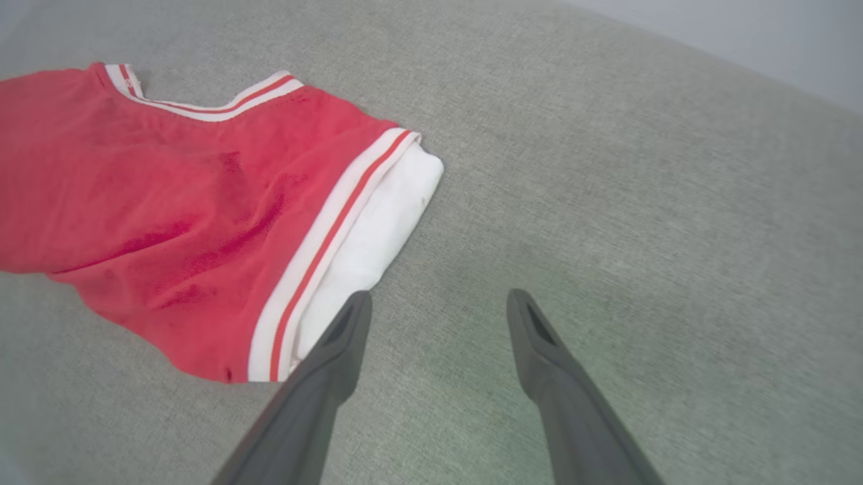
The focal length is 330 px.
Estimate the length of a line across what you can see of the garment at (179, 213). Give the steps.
True span ≈ 15.3 cm
Edges: (126, 327), (235, 97)
Span in the image = √((235 - 126)² + (327 - 97)²) = 255 px
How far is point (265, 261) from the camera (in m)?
0.164
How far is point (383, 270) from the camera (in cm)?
17.8
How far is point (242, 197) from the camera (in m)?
0.178
